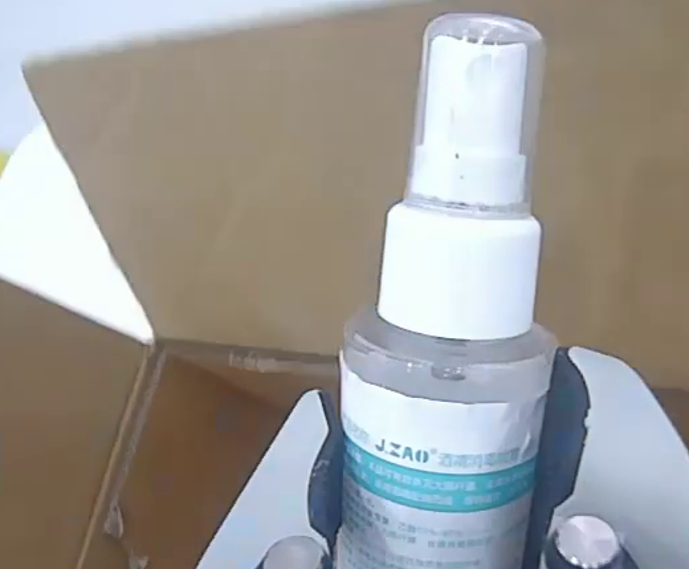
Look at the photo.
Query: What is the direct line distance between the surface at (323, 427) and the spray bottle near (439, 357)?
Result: 2.9 centimeters
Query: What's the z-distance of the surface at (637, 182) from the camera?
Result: 17.1 centimeters
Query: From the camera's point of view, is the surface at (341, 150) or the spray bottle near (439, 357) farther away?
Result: The surface at (341, 150)
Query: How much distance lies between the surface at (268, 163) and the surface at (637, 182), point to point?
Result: 12.0 centimeters
